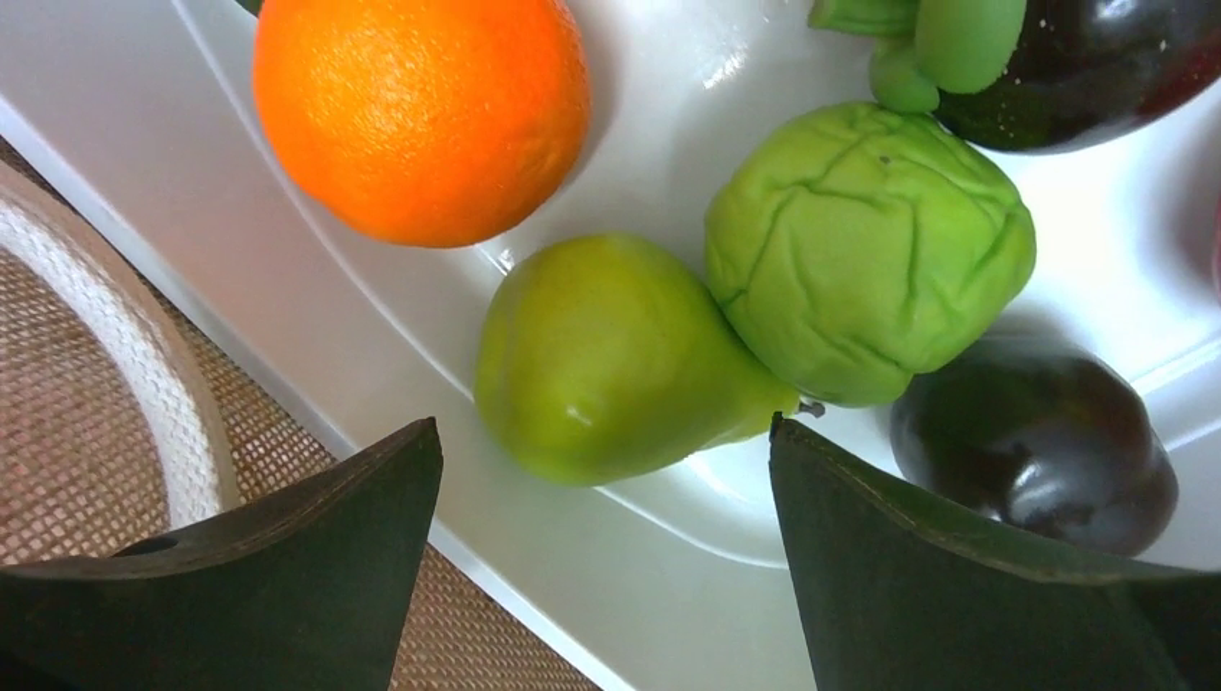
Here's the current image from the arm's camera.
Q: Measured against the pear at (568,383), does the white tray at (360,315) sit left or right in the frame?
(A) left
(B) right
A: A
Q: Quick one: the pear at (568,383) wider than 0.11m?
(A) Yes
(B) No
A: B
